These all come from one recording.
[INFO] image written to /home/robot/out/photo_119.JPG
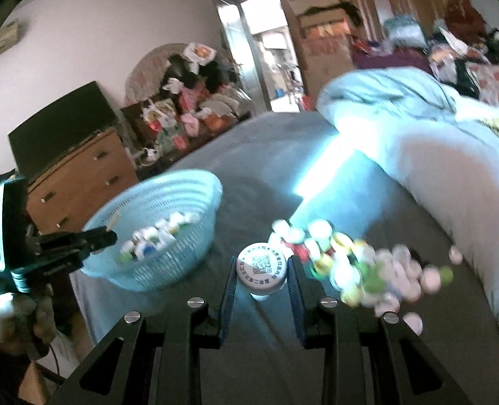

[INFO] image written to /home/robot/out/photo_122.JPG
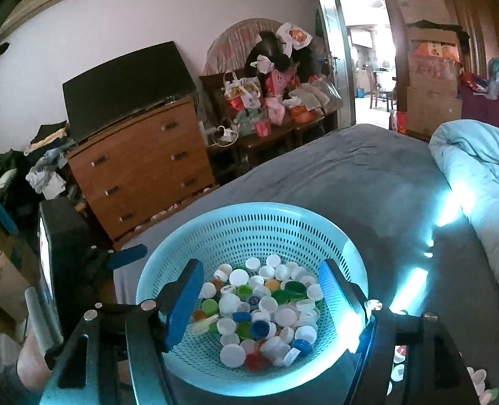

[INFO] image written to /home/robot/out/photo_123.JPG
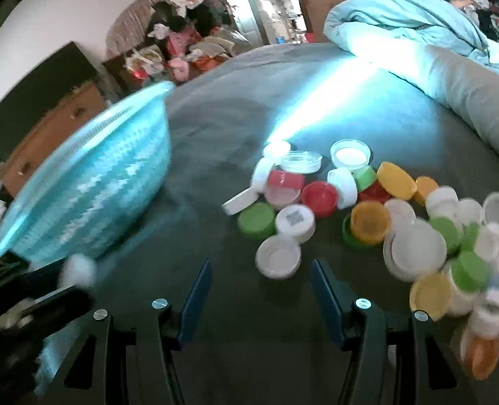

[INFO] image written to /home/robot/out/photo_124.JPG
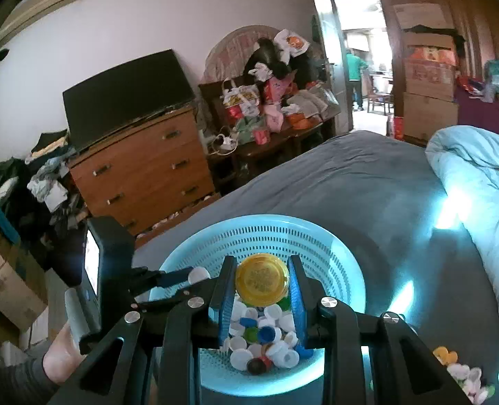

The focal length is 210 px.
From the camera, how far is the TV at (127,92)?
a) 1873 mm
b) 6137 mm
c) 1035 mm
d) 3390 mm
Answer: c
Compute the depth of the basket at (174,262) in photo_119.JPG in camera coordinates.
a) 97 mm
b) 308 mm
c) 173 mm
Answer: b
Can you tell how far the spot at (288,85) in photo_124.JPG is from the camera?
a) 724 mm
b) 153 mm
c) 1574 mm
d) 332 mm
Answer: c
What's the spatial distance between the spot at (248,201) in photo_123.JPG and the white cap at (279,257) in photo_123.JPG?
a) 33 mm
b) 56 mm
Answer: b
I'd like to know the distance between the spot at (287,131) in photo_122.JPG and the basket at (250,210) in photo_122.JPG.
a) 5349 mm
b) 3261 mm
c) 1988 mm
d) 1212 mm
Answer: d
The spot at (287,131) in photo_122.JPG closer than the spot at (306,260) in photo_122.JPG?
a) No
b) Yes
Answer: a
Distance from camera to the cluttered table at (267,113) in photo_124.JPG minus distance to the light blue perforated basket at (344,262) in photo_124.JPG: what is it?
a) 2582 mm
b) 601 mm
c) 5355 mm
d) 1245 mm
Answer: d
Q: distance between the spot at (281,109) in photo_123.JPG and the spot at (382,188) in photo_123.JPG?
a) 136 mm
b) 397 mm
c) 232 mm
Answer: c
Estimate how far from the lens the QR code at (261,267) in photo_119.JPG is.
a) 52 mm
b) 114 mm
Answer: b
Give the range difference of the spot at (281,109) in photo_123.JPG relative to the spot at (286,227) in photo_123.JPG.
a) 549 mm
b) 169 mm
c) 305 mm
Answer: b
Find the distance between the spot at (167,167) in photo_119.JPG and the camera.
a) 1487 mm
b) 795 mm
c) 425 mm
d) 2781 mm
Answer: a
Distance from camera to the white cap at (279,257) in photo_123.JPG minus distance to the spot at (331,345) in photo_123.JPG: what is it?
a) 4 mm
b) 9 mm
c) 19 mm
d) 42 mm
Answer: d
